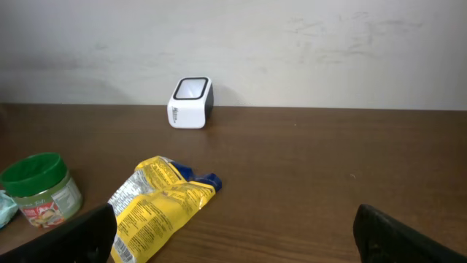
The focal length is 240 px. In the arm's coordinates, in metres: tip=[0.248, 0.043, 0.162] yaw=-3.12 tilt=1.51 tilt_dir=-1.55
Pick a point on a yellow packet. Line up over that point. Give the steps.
Yellow packet: at (163, 194)
Where the gripper would land: below the image
Gap right in the image ≈ -0.109 m
Gap up in the image ≈ 0.181 m
Image right, in the arm's axes = (cos(yaw), sin(yaw)) = (cos(-3.12), sin(-3.12)) = (-1.000, -0.022)
Image up, in the arm's axes = (-sin(yaw), cos(yaw)) = (0.022, -1.000)
Move = gap right × image right + gap up × image up = -0.109 × (-1.000, -0.022) + 0.181 × (0.022, -1.000) = (0.113, -0.179) m
Goal = tip + move = (0.248, 0.043) + (0.113, -0.179) = (0.361, -0.136) m
Length of the move = √(0.113² + (-0.179)²) = 0.212 m
Lined up to begin with (within 0.02 m)? 0.212 ≥ 0.02, so no
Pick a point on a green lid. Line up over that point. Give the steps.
Green lid: at (31, 175)
Where the gripper would land: below the image
Gap right in the image ≈ -0.266 m
Gap up in the image ≈ 0.170 m
Image right, in the arm's axes = (cos(yaw), sin(yaw)) = (cos(-3.12), sin(-3.12)) = (-1.000, -0.022)
Image up, in the arm's axes = (-sin(yaw), cos(yaw)) = (0.022, -1.000)
Move = gap right × image right + gap up × image up = -0.266 × (-1.000, -0.022) + 0.170 × (0.022, -1.000) = (0.270, -0.164) m
Goal = tip + move = (0.248, 0.043) + (0.270, -0.164) = (0.518, -0.121) m
Length of the move = √(0.270² + (-0.164)²) = 0.316 m
Lined up to begin with (within 0.02 m)? 0.316 ≥ 0.02, so no
